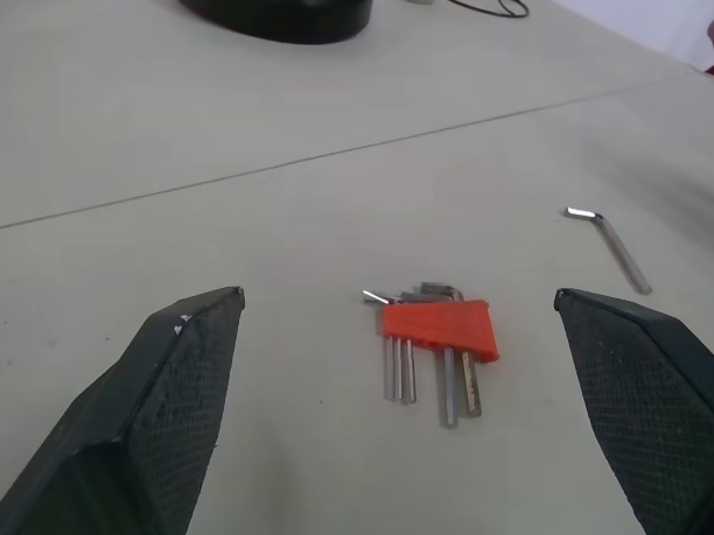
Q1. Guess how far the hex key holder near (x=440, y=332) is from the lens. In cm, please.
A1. It's roughly 19.7 centimeters from the lens.

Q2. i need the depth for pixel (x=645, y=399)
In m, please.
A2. Its depth is about 0.071 meters.

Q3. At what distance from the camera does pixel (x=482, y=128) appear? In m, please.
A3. The camera is 0.356 meters from pixel (x=482, y=128).

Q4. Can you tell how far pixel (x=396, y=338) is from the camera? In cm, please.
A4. About 19.7 centimeters from the camera.

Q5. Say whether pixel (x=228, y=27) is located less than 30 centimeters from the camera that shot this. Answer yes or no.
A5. No

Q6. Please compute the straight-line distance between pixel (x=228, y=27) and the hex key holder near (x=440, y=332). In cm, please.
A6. I'd say 34.0 centimeters.

